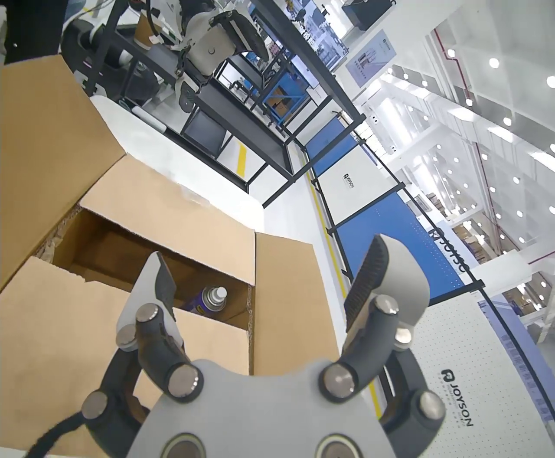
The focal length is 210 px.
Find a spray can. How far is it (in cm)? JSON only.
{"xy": [209, 301], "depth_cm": 31.1}
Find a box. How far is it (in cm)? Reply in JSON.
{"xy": [81, 205], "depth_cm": 20.0}
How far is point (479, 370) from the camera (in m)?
1.406
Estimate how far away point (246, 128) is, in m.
0.794
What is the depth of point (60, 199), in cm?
18.9
